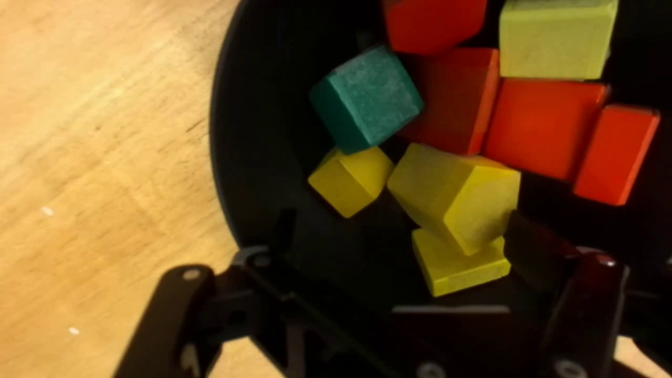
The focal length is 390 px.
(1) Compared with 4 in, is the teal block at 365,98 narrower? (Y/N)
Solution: Y.
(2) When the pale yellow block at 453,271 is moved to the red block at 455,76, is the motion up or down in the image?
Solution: Up.
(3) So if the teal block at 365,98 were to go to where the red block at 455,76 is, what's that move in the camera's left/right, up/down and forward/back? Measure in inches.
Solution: Right 1.4 in, up 0.4 in, forward 0.2 in.
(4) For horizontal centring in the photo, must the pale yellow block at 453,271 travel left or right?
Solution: Left.
